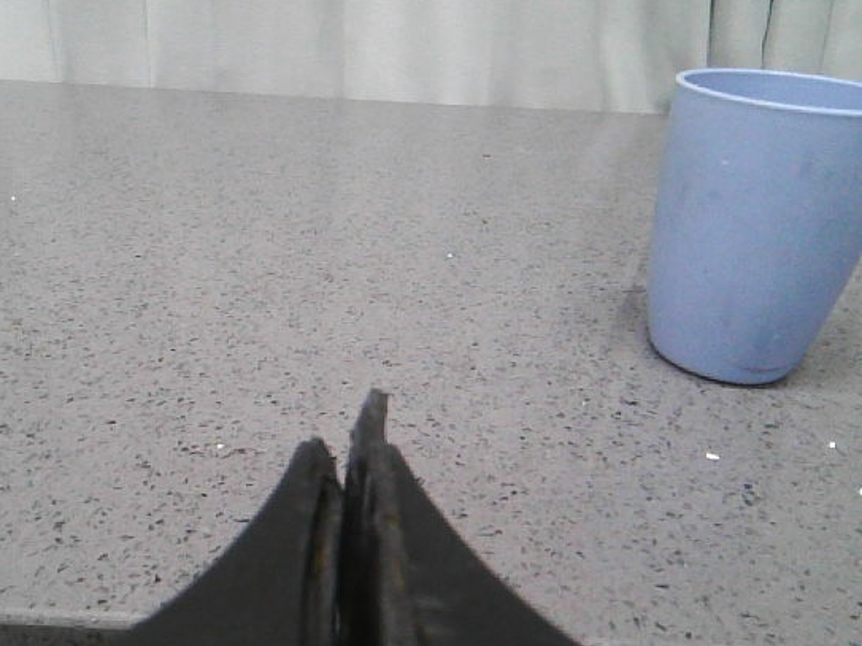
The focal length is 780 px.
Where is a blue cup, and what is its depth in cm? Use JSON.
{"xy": [758, 221], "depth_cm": 26.0}
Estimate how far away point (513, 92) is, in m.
0.749
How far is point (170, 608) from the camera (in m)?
0.068
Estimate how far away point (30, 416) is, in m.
0.259
